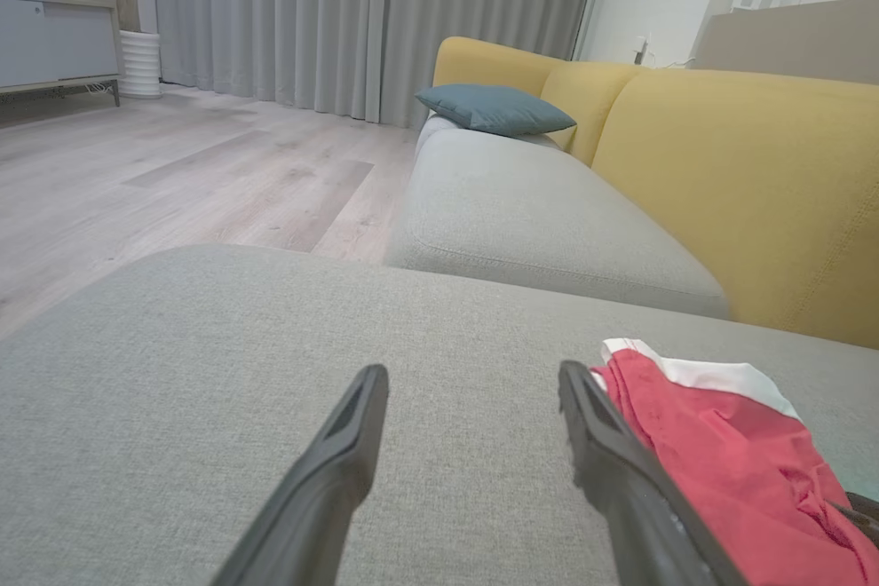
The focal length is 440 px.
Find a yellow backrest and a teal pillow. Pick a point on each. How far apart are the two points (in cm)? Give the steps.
Yellow backrest: pixel (843, 192), depth ≈ 58.6 cm
Teal pillow: pixel (492, 109), depth ≈ 157.9 cm
Gap in the image plane ≈ 77.2 cm
Depth gap = 157.9 - 58.6 = 99.3 cm
Straight-line distance = sqrt(gap in the image plane^2 + depth gap^2) = sqrt(77.2^2 + 99.3^2) = 125.8 cm
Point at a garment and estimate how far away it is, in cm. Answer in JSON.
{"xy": [708, 414], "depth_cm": 25.3}
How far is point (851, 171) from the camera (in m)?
0.581
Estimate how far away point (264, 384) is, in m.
0.269
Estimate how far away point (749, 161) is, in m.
0.772
